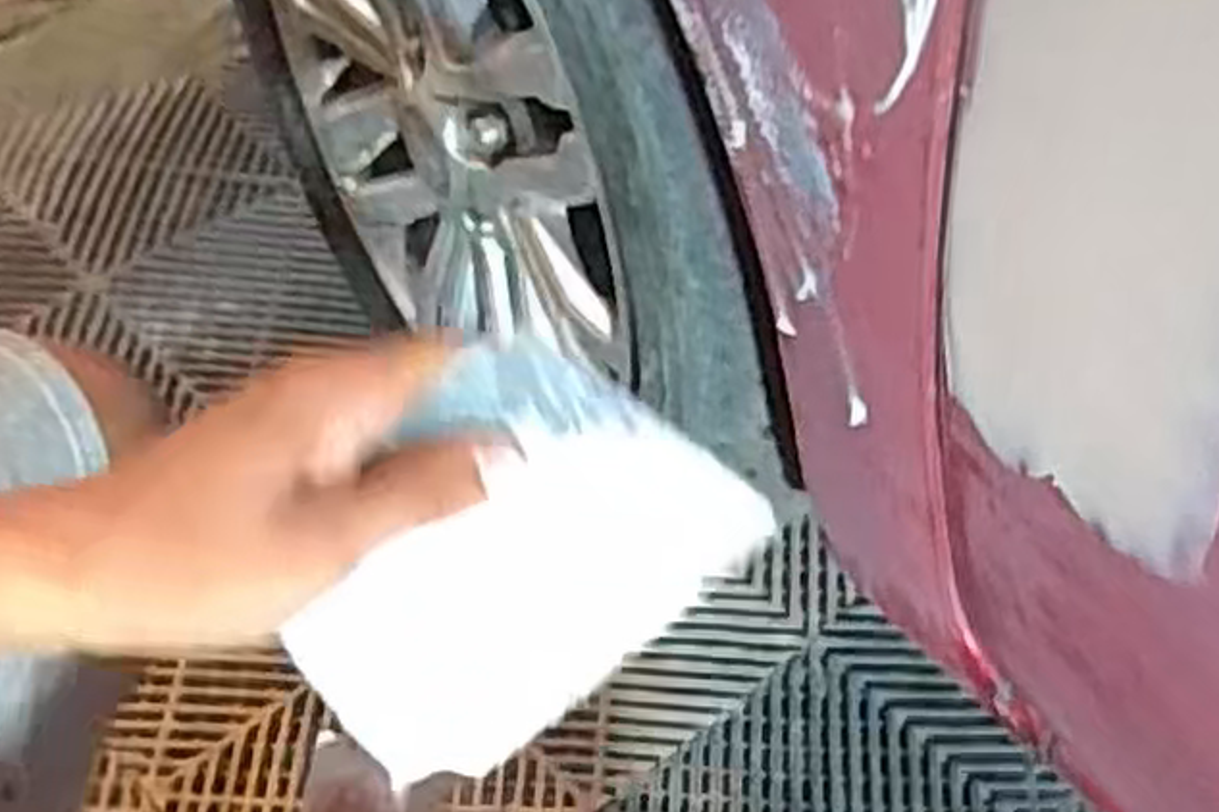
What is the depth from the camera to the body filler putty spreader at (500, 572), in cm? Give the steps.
Edges: (325, 709), (669, 422)
True span across the view ≈ 13.7 cm
Span in the image = √((669 − 325)² + (709 − 422)²) = 448 px
Focal length ≈ 1380 px
Depth = focal length × true span / span in the image = 1380 × 13.7 / 448 = 42.2 cm
